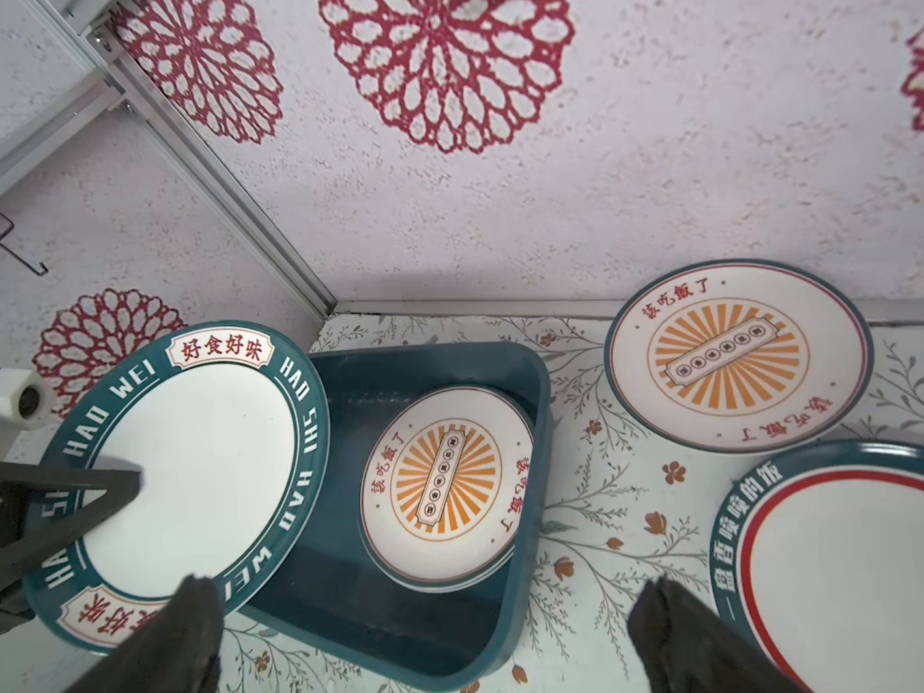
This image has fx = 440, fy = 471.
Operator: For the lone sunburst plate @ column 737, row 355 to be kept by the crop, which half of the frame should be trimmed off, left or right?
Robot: left
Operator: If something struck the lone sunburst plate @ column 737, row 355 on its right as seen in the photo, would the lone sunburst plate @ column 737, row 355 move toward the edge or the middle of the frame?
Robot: the middle
